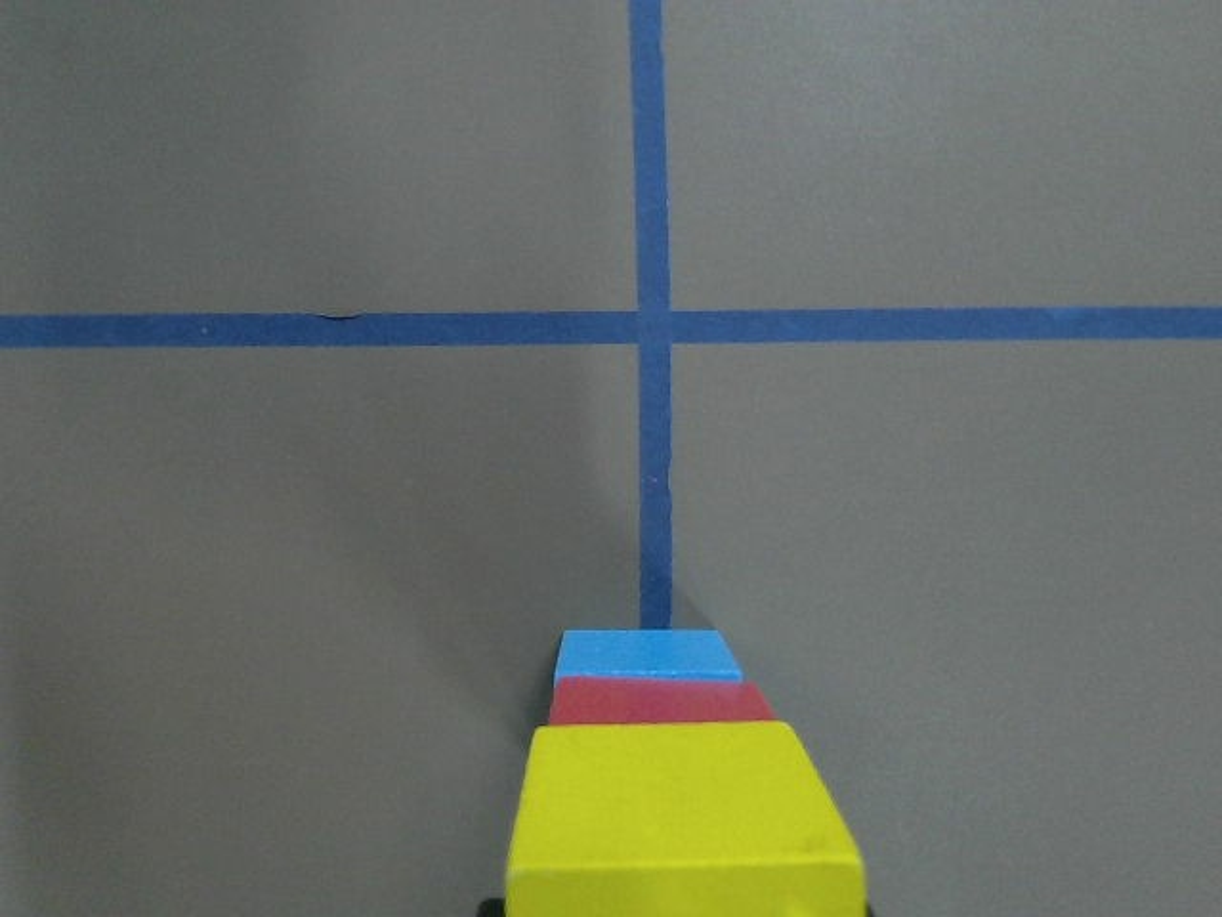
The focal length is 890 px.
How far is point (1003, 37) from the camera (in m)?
0.267
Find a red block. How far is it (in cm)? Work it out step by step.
Position in the image: (583, 702)
Edges: (552, 701), (762, 697)
Apparent span = √((762 − 552)² + (701 − 697)²) = 210 px
Real span ≈ 5.0 cm
Distance from the camera = focal length × real span ÷ apparent span = 890 × 5.0 ÷ 210 = 21.2 cm
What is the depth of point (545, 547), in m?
0.271
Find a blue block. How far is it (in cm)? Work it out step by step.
Position in the image: (596, 654)
Edges: (560, 655), (730, 655)
Apparent span = 730 − 560 = 170 px
Real span ≈ 4.6 cm
Distance from the camera = focal length × real span ÷ apparent span = 890 × 4.6 ÷ 170 = 24.1 cm
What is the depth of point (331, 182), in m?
0.267
